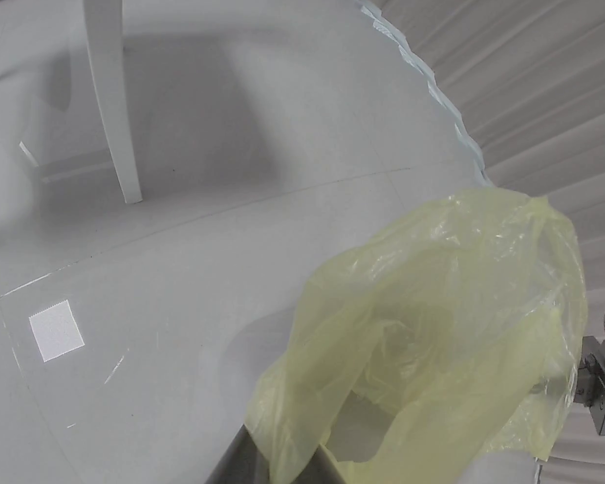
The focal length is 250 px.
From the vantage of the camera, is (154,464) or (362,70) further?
(362,70)

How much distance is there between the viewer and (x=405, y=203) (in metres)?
0.628

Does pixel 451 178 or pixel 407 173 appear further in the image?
pixel 451 178

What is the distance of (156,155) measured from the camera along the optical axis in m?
0.364

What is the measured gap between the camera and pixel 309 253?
0.445 meters

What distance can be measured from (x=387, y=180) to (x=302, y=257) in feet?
1.082

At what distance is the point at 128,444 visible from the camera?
0.726ft

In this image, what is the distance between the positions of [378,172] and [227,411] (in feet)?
1.937

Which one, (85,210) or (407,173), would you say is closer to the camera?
(85,210)

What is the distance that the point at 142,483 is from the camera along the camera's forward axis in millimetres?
209

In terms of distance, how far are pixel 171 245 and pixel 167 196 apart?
79 millimetres

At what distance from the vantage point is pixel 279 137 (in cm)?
49.4

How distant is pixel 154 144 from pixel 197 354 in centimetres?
34.2

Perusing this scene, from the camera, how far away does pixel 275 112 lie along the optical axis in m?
0.512

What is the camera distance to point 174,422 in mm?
263

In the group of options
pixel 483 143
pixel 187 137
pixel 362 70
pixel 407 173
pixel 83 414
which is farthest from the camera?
pixel 483 143

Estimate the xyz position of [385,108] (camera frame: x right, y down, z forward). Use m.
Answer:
(0.258, -0.408, 0.735)

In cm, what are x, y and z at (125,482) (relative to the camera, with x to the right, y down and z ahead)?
(-23.6, 32.8, 19.7)

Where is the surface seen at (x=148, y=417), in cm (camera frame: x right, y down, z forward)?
(-20.3, 23.3, 24.8)

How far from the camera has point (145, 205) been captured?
1.098ft

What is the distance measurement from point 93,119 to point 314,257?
46.0cm

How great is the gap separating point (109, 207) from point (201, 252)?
6.14 inches

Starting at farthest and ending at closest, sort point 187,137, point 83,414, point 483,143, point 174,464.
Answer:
1. point 483,143
2. point 187,137
3. point 174,464
4. point 83,414
